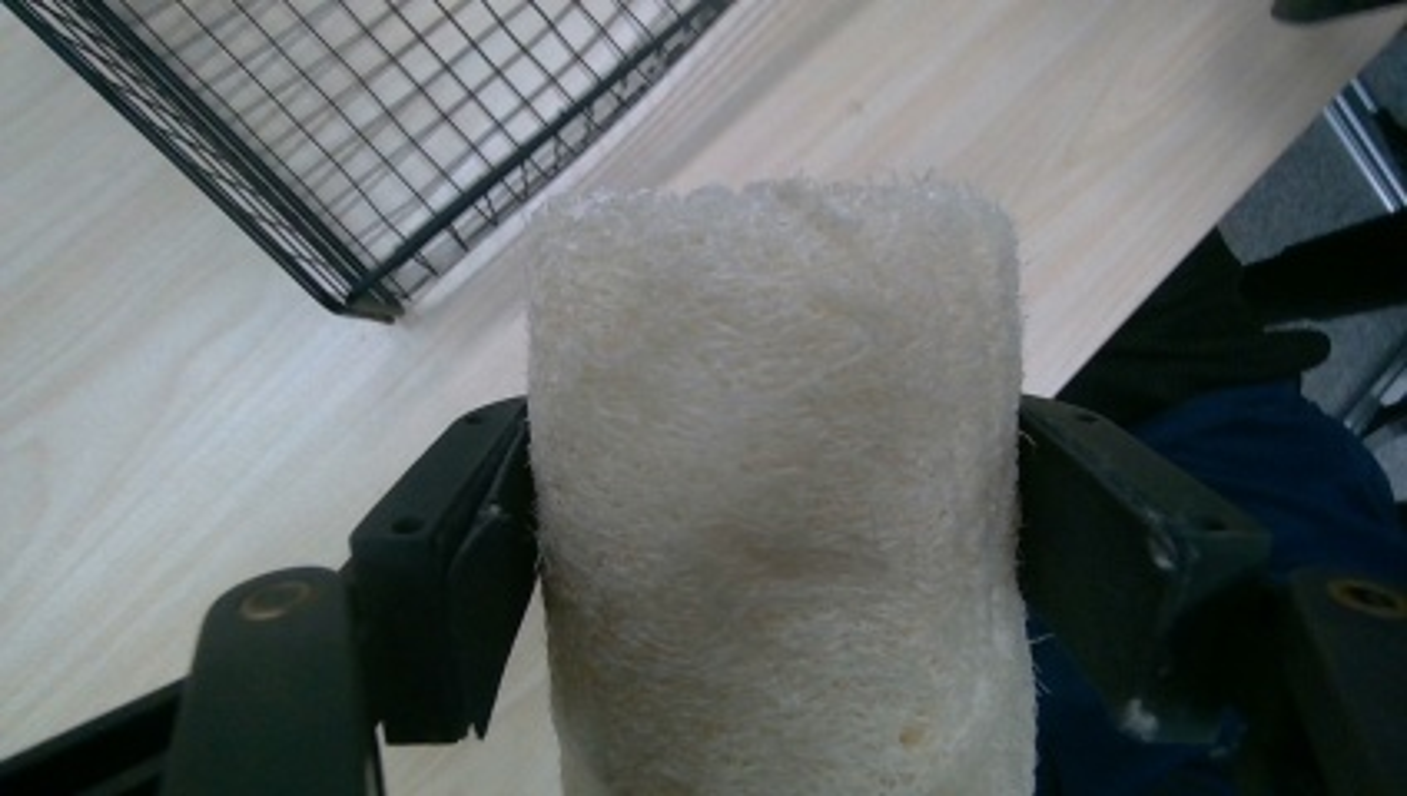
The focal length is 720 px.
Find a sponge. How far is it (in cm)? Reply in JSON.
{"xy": [774, 482], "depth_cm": 7.5}
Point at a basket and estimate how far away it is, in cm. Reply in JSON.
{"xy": [383, 134], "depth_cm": 24.7}
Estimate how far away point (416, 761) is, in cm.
26.7
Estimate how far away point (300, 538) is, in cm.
25.1
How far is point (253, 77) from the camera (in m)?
0.235
